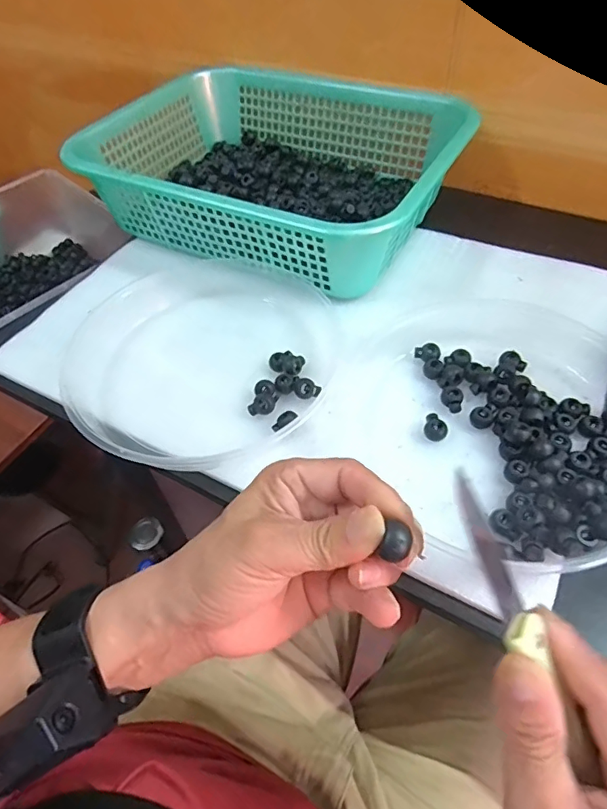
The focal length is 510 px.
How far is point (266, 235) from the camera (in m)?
0.53
